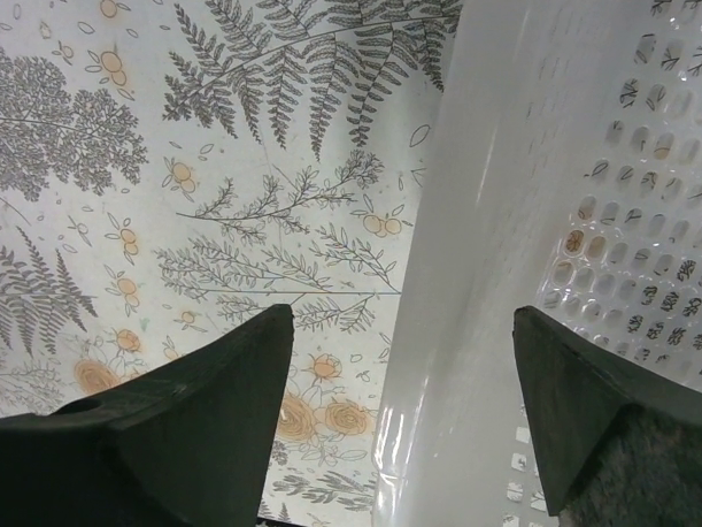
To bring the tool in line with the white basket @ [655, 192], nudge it right.
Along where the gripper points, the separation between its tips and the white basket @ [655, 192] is 2.8 in.
